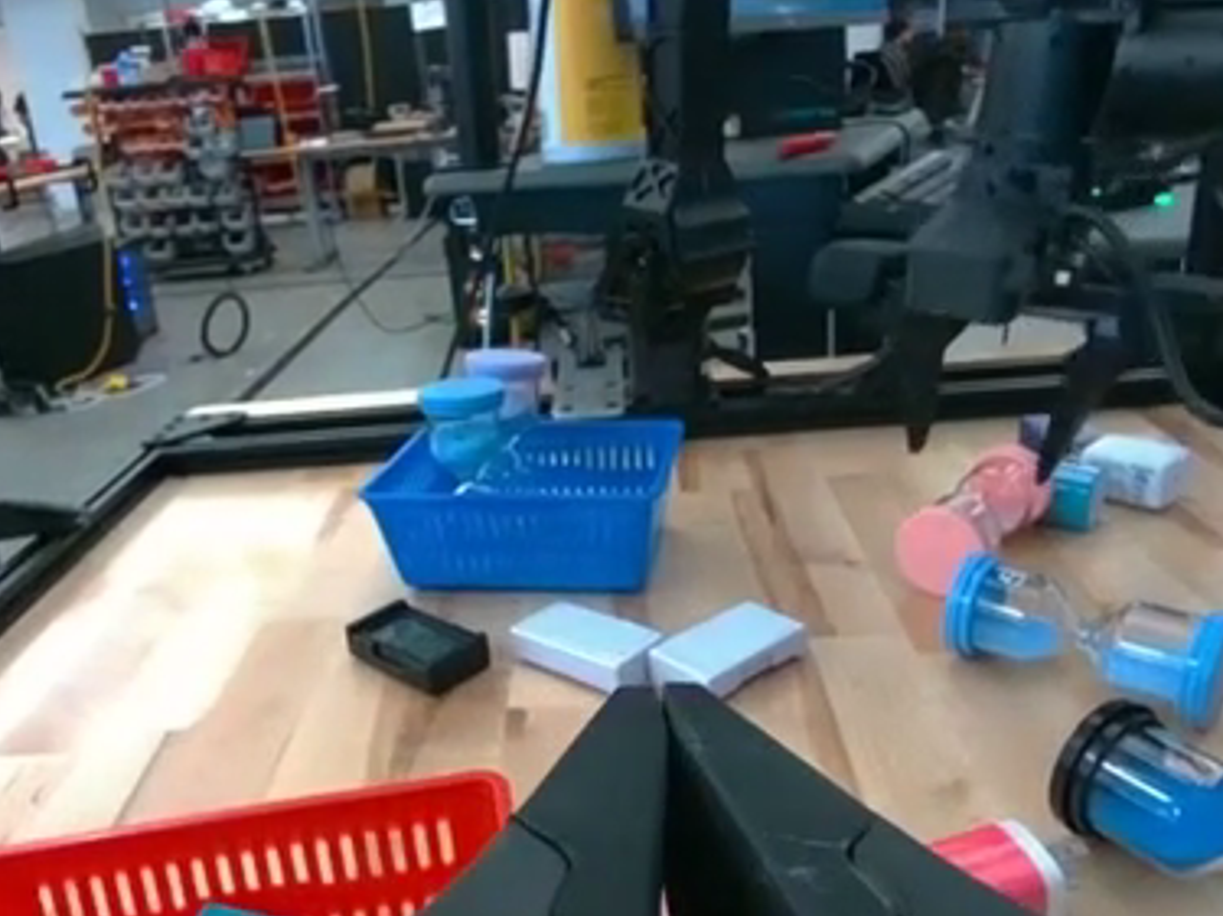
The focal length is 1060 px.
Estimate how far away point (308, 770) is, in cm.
41.3
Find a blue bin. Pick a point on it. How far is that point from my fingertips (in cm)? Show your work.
Where the fingertips would meet: at (662, 725), depth: about 11.0 cm
Blue bin: at (549, 532), depth: about 51.7 cm
Ahead = object depth - fingertip depth = 51.7 - 11.0 = 40.7 cm
Right of the fingertips: about -1.7 cm
Down from the fingertips: about -2.3 cm
Total distance = sqrt(ahead^2 + right^2 + down^2) = sqrt(40.7^2 + (-1.7)^2 + (-2.3)^2) = 40.8 cm
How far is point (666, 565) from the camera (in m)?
0.550
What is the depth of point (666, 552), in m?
0.563
